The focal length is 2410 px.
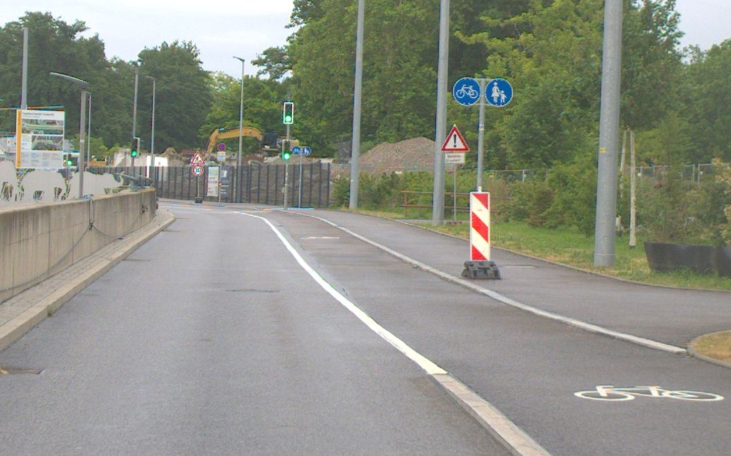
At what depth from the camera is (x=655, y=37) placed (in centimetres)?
4996

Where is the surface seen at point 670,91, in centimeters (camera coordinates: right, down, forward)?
(629, -279, 5009)

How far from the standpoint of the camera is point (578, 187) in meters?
65.2

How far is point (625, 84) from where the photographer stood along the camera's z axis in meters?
49.9

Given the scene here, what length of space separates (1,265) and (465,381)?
700 centimetres

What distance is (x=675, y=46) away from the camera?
50147mm

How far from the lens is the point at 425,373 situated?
18719 mm

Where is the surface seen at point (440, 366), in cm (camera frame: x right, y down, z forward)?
(60, 111, 1941)

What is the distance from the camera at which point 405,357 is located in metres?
20.1

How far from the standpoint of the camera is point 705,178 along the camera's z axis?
5329 cm

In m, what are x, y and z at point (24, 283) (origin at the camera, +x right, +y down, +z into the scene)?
(-3.68, 0.59, 25.95)

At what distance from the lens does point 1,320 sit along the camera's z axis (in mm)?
22201

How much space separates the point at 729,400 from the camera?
16.2m

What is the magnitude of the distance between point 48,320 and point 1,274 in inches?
26.2
